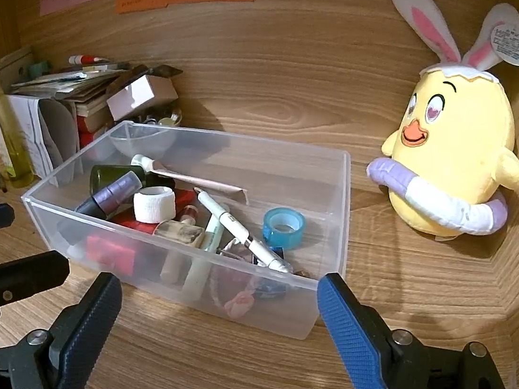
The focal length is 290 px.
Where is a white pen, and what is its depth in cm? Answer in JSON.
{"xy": [232, 229], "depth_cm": 25.1}
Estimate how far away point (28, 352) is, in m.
0.060
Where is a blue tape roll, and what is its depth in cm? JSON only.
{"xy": [283, 227], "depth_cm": 27.3}
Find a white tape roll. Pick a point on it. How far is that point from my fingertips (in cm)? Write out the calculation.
Where the fingertips would meet: pixel (219, 283), depth ≈ 12.9 cm
White tape roll: pixel (154, 206), depth ≈ 25.8 cm
Ahead = object depth - fingertip depth = 25.8 - 12.9 = 12.9 cm
Right of the fingertips ≈ -5.7 cm
Down from the fingertips ≈ -3.3 cm
Straight-line distance = √(ahead² + right² + down²) = √(12.9² + (-5.7)² + (-3.3)²) = 14.5 cm
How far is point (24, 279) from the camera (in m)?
0.107
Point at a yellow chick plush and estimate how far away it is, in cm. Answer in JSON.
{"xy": [455, 162], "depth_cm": 18.4}
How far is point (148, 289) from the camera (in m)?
0.228
